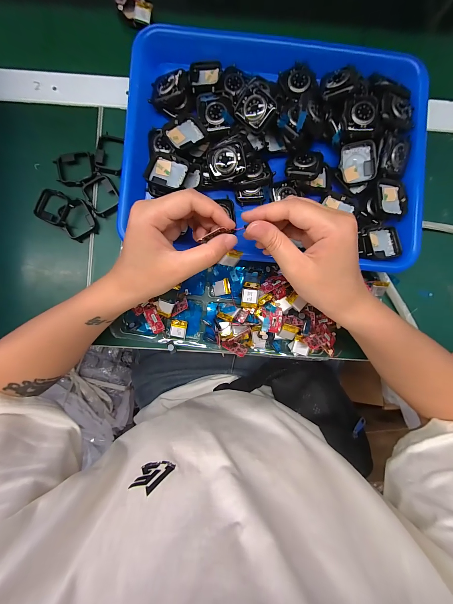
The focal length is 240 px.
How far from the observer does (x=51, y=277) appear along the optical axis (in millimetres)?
295

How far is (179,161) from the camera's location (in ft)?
0.830

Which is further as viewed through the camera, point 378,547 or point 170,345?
point 170,345

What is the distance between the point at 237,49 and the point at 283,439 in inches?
18.76

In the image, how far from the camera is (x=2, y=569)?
141 millimetres

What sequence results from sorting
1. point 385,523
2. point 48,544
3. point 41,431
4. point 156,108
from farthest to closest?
point 156,108 → point 41,431 → point 385,523 → point 48,544

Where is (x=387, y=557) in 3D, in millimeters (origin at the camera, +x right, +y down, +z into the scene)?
(113, 179, 170)

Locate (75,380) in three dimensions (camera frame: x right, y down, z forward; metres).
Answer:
(-0.508, 0.264, 0.811)

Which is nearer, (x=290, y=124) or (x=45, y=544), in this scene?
(x=45, y=544)

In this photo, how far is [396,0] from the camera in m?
1.340

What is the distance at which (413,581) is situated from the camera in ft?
0.514

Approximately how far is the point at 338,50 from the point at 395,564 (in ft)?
1.666

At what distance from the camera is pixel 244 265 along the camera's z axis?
0.290 m

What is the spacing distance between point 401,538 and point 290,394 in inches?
8.45

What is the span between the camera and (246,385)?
1.368ft

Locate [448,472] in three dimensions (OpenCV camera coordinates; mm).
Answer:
(195, 150, 213)

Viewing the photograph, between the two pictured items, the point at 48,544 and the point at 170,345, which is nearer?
the point at 48,544

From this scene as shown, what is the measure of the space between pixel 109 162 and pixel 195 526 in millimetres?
377

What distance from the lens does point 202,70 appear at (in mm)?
278

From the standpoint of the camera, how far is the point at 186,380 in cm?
46.5

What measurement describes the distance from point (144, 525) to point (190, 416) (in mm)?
128

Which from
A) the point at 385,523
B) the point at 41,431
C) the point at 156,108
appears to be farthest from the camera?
the point at 156,108

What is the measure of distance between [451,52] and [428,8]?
247 millimetres
